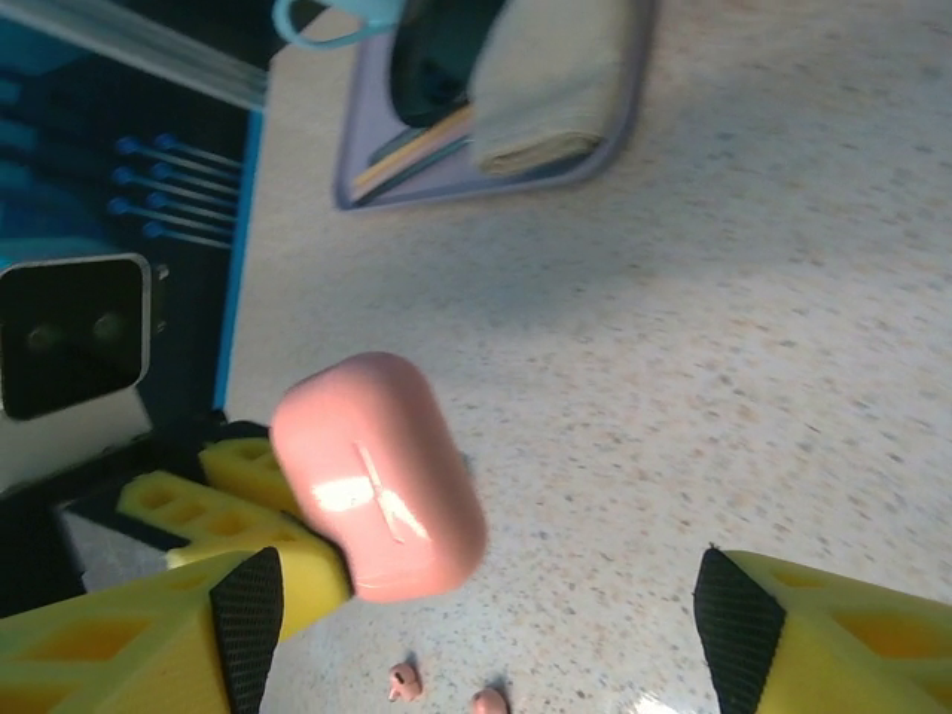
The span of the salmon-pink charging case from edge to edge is 4 cm.
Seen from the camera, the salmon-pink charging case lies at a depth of 13 cm.
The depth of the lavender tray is 48 cm.
